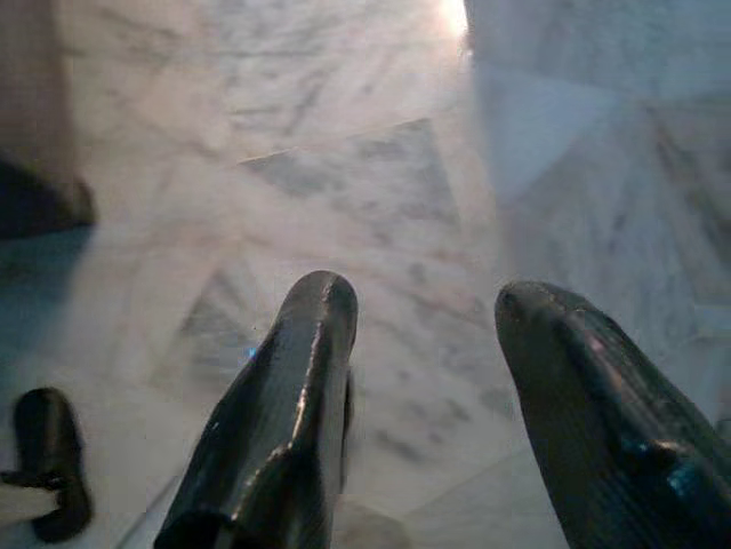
Question: how far away is point [153, 53] from the floor at [342, 183]
Report lengths in mm. No need to be exact. Format: JSON
Answer: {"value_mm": 361}

Question: Measure the straight-line distance from point [383, 357] to point [661, 198]. Report lengths in mm. No need to be exact. Format: JSON
Answer: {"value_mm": 613}

Question: How much distance separates the camera from point [438, 503] (mm)? No need to be exact. Format: JSON
Answer: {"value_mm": 624}

Question: So how far away from us is the floor at [342, 183] in this picture (mm)? No need to be exact. Format: JSON
Answer: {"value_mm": 675}

Question: Taking depth into account, what's the distance between point [298, 160] and point [443, 506] (mm)? No need to be exact. Format: JSON
Answer: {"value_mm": 525}

Question: Give the 3D distance separating point [438, 503] and point [519, 315]. Report lengths in mm. No need to be exact. Format: JSON
Answer: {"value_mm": 620}

Question: What's the depth of point [519, 315] in this frame (mm)? No need to be exact. Format: JSON
Answer: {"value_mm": 92}

